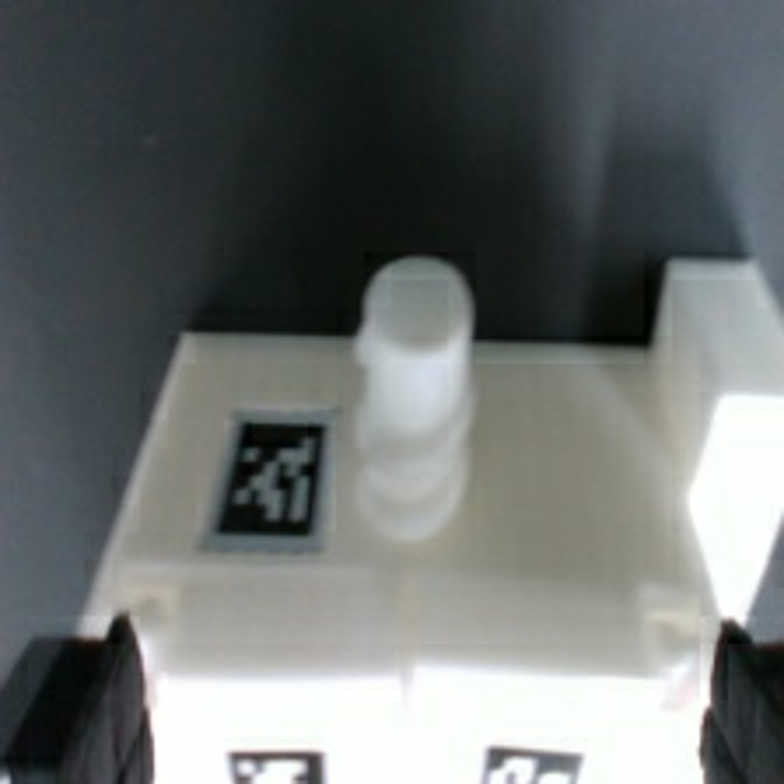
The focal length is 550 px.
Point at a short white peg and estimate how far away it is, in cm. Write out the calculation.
Position in the image: (414, 351)
Opposite edges: (360, 399), (469, 402)
Size in the image = √((469 − 360)² + (402 − 399)²) = 109 px
Actual size ≈ 2.1 cm
Depth = focal length × actual size ÷ size in the image = 550 × 2.1 ÷ 109 = 10.6 cm
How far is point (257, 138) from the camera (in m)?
0.126
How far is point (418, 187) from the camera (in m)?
0.129
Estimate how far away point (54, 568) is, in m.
0.178
